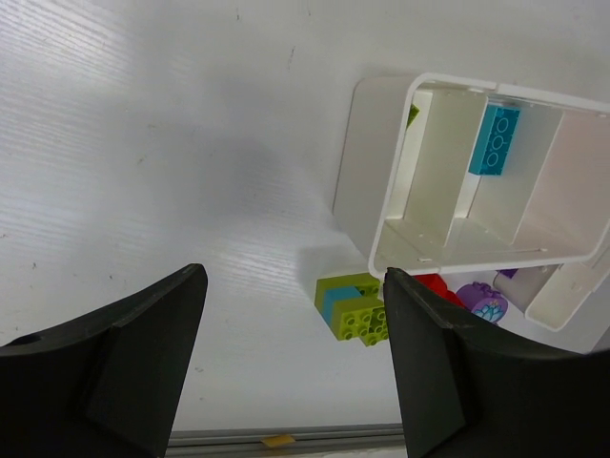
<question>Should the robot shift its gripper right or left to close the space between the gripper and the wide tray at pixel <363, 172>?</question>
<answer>right</answer>
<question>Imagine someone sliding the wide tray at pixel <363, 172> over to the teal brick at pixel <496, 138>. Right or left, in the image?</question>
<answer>right</answer>
